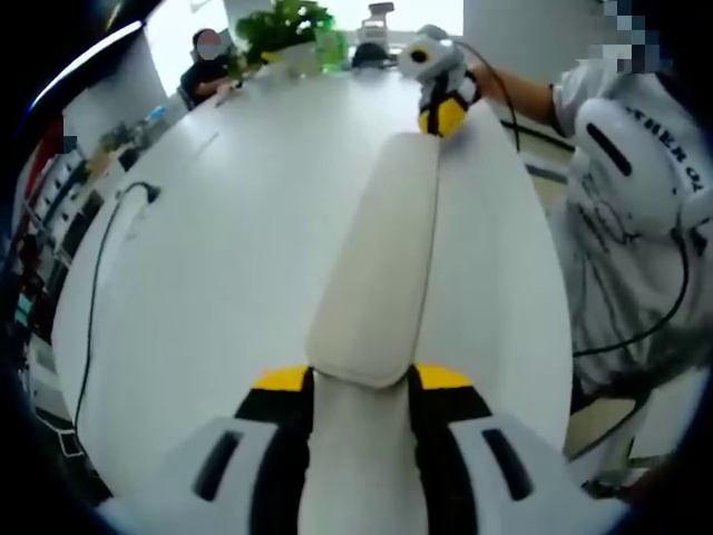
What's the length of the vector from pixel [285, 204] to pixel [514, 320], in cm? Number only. 22.5
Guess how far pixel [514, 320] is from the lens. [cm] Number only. 13.9
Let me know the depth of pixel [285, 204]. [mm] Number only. 219
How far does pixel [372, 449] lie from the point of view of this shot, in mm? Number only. 107
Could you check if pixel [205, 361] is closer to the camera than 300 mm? yep
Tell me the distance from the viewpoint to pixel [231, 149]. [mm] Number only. 318
